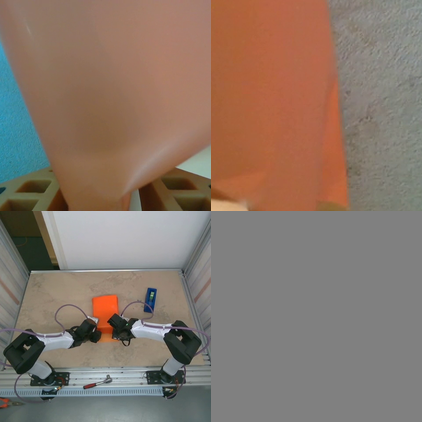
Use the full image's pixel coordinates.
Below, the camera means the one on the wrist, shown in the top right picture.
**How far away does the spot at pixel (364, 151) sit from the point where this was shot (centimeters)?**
The depth is 10.6 cm.

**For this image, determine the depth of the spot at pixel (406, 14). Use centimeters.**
The spot at pixel (406, 14) sits about 9.6 cm away.

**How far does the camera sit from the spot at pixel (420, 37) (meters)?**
Close to 0.097 m.

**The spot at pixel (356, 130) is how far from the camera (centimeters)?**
Estimated at 10.5 cm.

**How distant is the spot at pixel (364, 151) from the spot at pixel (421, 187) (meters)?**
Estimated: 0.016 m.

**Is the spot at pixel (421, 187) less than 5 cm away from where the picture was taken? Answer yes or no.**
No

